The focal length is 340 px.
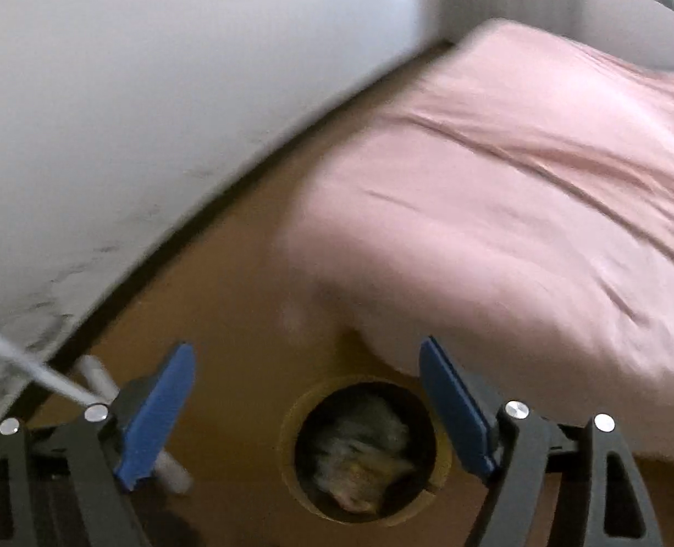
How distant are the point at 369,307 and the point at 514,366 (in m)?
0.218

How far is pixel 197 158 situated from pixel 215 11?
0.478 m

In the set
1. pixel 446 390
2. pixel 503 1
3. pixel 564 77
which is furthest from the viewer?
pixel 503 1

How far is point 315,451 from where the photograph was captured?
61.0cm

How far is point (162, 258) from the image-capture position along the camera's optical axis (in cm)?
101.0

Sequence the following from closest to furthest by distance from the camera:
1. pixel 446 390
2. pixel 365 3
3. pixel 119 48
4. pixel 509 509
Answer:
pixel 509 509 < pixel 446 390 < pixel 119 48 < pixel 365 3

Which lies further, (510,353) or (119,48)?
(119,48)

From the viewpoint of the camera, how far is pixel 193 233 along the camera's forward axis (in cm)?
108.4

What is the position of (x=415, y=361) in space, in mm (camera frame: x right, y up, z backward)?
(121, -134, -498)

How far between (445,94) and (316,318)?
618 mm

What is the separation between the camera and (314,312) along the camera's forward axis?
531 mm

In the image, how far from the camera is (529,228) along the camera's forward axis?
0.472 meters

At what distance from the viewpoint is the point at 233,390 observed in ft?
2.580

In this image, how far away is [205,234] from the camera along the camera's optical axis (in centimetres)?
112.0

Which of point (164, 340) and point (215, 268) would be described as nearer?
point (164, 340)

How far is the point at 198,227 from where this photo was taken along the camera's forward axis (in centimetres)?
109.0

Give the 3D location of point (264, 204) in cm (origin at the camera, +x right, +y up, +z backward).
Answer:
(-26.1, 24.8, -118.2)

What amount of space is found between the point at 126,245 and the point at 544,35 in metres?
2.088

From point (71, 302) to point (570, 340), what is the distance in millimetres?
1154

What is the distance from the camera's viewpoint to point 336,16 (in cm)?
113.6

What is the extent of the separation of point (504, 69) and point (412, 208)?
0.805m

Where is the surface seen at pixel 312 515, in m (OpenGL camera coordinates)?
(-0.040, -0.526, -0.595)

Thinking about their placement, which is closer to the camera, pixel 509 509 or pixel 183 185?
pixel 509 509
